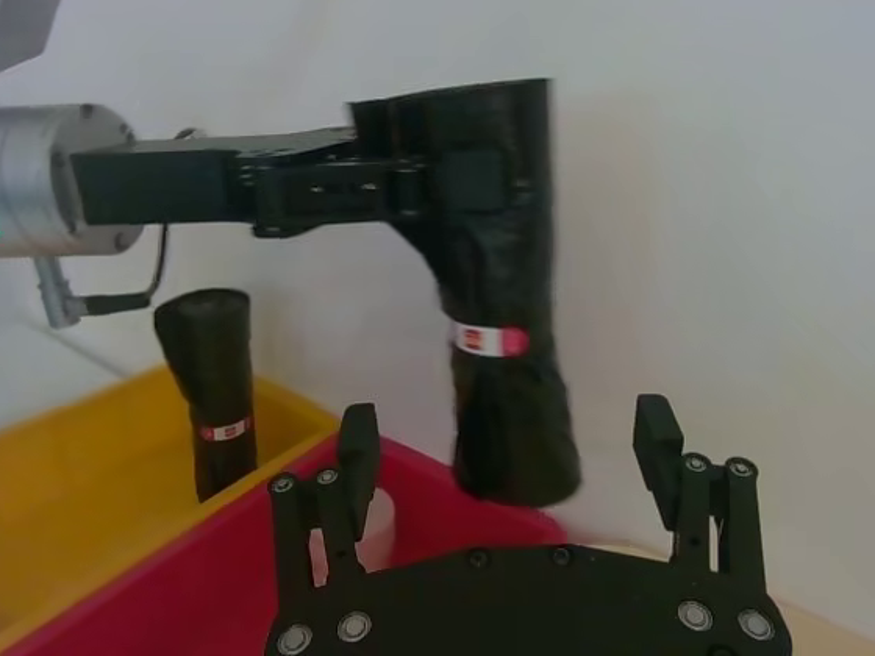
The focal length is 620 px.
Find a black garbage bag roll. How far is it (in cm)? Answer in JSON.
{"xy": [485, 242], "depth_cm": 20.0}
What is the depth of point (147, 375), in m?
0.492
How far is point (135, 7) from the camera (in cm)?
46.6
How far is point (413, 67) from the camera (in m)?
0.357
